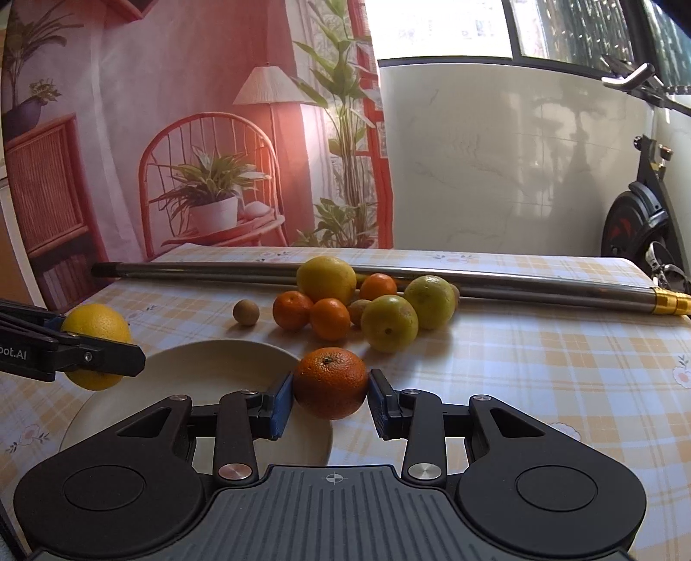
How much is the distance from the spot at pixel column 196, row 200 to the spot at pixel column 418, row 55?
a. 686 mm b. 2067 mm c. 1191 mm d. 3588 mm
c.
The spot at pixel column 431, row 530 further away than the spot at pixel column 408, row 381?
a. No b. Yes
a.
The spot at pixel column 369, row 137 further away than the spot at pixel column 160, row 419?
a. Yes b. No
a.
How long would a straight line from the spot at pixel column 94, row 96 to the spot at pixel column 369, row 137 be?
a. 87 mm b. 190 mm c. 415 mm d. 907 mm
d.
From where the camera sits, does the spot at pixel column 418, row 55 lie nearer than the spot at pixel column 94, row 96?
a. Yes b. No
b.
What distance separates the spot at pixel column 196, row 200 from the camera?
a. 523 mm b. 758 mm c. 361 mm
b.
